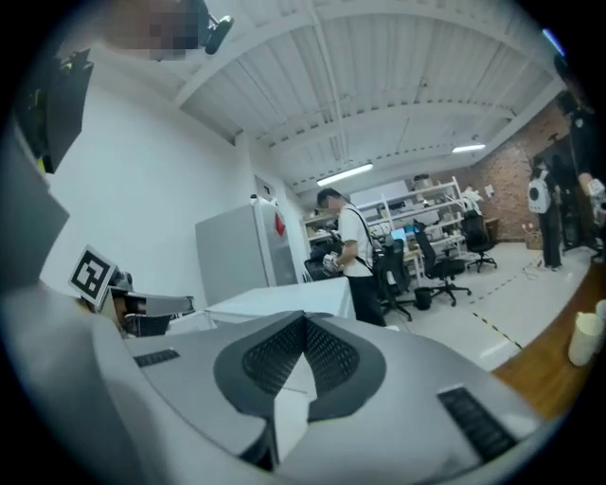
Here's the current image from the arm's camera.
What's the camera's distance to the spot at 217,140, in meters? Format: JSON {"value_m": 1.37}
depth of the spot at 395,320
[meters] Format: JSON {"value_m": 1.57}
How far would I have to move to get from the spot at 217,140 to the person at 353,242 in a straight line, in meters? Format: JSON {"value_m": 1.91}
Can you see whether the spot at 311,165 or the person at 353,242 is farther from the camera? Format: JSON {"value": "spot at 311,165"}
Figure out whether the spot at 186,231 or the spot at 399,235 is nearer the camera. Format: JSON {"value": "spot at 186,231"}
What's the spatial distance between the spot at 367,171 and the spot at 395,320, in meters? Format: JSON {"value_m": 3.53}
